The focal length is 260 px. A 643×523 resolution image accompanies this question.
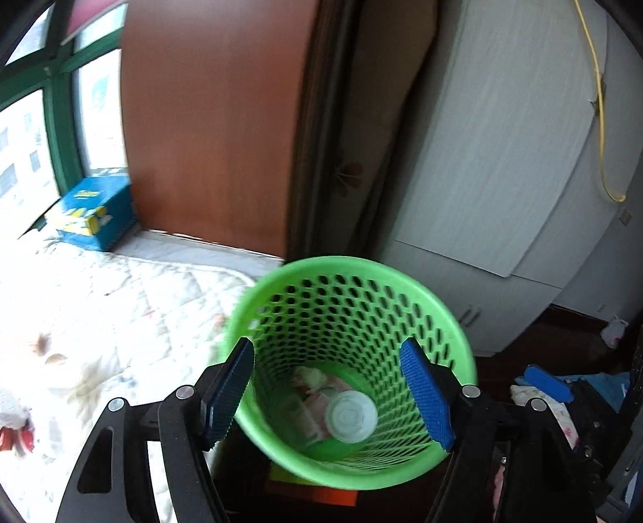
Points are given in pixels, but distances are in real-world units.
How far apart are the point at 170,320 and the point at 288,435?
25.1 centimetres

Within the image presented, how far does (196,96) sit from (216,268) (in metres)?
0.24

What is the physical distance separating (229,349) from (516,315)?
93.8 centimetres

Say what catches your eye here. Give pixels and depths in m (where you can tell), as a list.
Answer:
- green mesh waste basket [455, 338]
- white cabinet [513, 160]: 0.397 m
- blue tissue box [93, 216]
- round white lid [350, 416]: 0.379 m
- white quilted bed [97, 317]

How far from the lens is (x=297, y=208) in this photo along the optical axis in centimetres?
34.4

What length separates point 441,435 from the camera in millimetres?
62

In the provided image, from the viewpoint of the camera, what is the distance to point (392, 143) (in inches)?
22.42

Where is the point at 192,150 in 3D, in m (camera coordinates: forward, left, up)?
(0.295, 0.175, 0.154)

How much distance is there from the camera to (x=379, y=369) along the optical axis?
40.2 cm

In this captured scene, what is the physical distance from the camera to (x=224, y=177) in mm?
318

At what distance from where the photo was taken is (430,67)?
38.9 centimetres

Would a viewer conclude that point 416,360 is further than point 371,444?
No

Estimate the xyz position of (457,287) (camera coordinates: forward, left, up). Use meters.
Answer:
(0.669, -0.396, -0.073)

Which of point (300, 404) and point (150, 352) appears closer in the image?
point (150, 352)

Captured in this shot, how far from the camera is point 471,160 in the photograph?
0.43 meters

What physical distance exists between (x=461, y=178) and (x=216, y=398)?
0.56m

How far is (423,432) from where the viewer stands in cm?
22.5

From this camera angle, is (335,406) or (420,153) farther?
(420,153)
